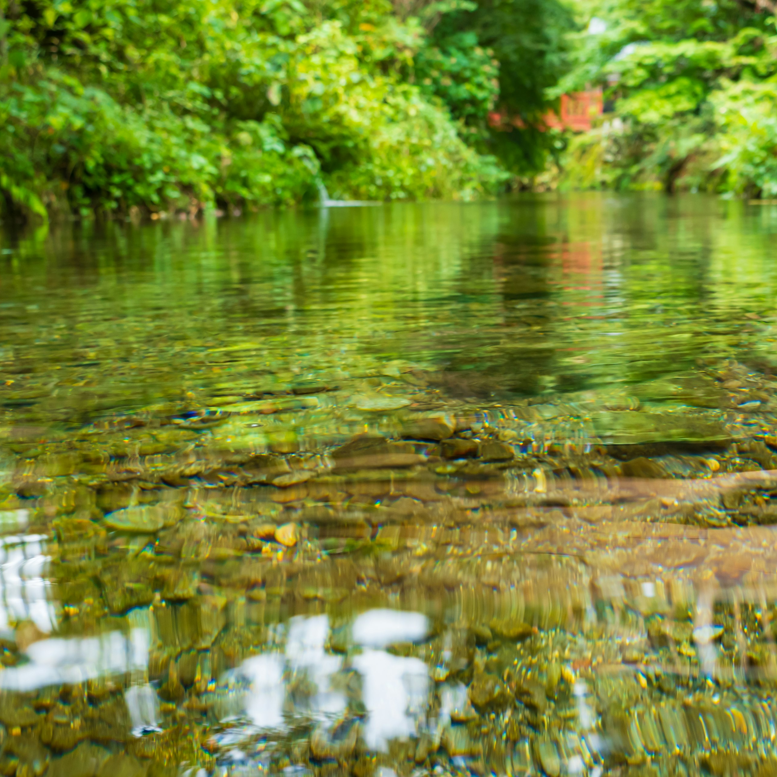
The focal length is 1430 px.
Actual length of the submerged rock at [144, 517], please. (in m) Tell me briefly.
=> About 0.12m, I think.
